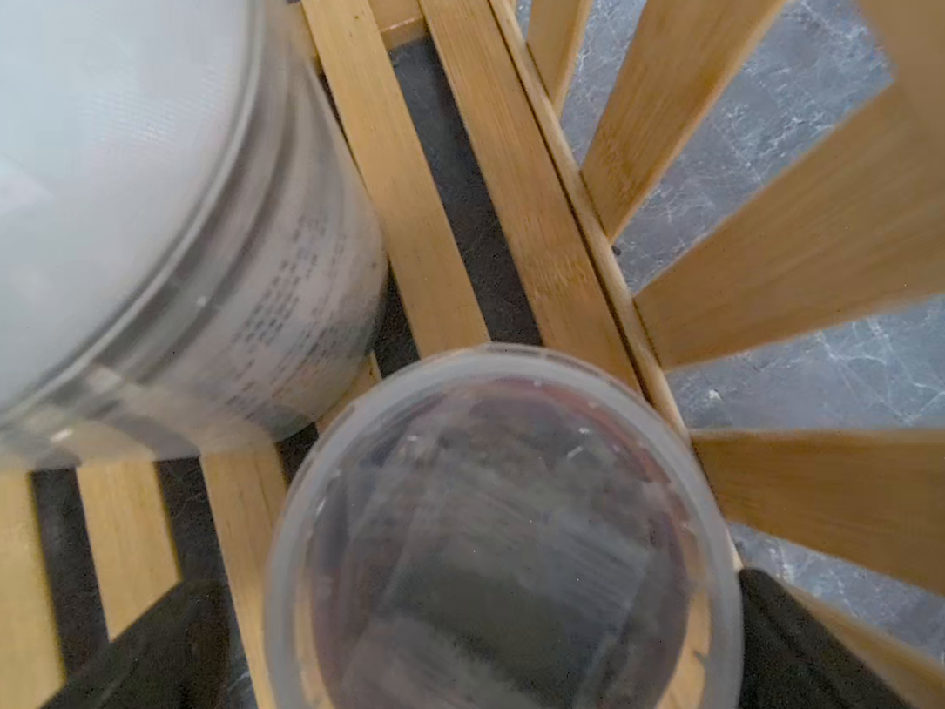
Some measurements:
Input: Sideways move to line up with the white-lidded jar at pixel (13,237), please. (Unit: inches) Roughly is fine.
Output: 2 in to the left
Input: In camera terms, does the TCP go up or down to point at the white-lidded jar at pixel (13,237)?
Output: up
